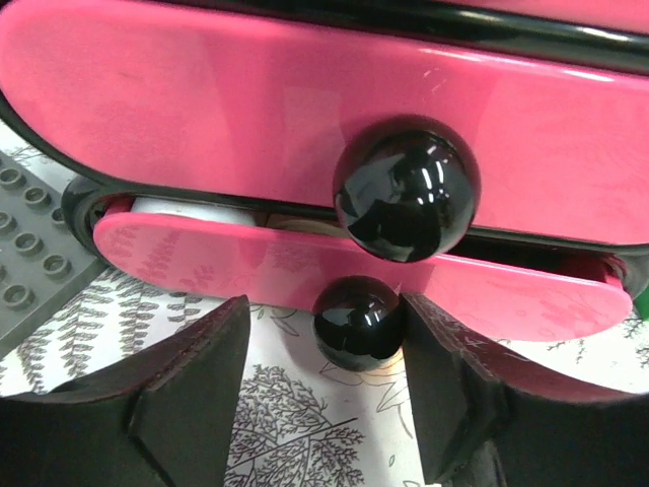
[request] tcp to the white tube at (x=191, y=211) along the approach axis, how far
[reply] ~0.8 cm
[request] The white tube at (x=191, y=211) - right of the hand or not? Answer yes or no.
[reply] no
